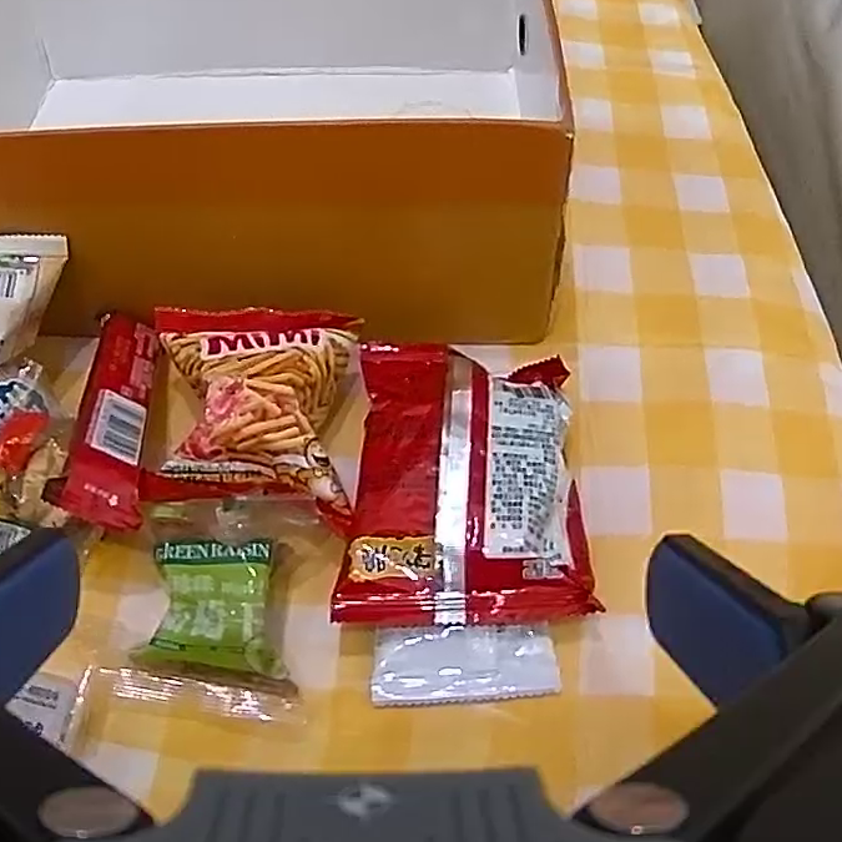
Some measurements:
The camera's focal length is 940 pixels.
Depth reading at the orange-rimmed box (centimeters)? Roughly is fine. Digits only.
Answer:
32
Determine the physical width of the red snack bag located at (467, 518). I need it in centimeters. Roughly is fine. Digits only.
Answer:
7
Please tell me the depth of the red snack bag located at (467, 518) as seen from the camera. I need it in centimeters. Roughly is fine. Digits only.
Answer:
30
